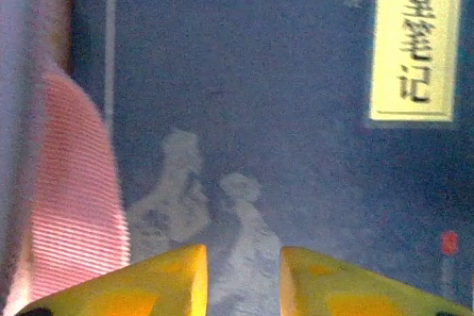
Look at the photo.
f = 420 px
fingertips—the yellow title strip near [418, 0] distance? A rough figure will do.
0.10 m.
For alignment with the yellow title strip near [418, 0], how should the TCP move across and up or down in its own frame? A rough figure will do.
Right: 0.05 m; up: 0.05 m.
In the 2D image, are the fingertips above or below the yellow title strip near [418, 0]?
Below.
